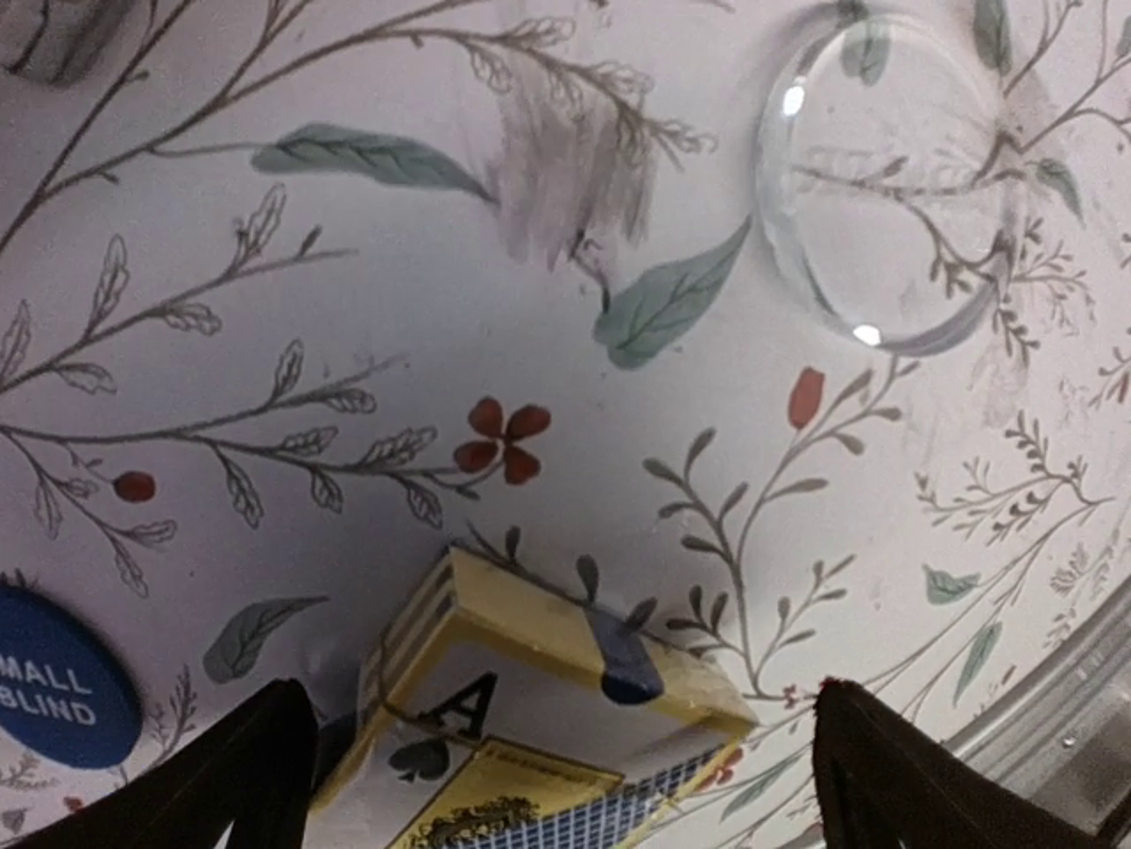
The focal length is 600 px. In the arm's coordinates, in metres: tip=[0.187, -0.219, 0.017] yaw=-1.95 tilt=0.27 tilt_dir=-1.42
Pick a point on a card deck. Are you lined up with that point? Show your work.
Card deck: at (531, 708)
Going straight down, the gripper lands at: (563, 722)
Offset right in the picture: about -0.006 m
Offset up in the picture: about 0.010 m
Picture right, in the arm's axes = (cos(yaw), sin(yaw)) = (cos(-1.95), sin(-1.95)) = (-0.370, -0.929)
Picture up, in the arm's axes = (-sin(yaw), cos(yaw)) = (0.929, -0.370)
Move = offset right * picture right + offset up * picture up = -0.006 * (-0.370, -0.929) + 0.010 * (0.929, -0.370) = (0.012, 0.002) m
Goal = tip + move = (0.187, -0.219) + (0.012, 0.002) = (0.199, -0.217) m
Distance to move = sqrt(0.012^2 + 0.002^2) = 0.012 m
Lined up (within 0.02 m)? 0.012 < 0.02, so yes
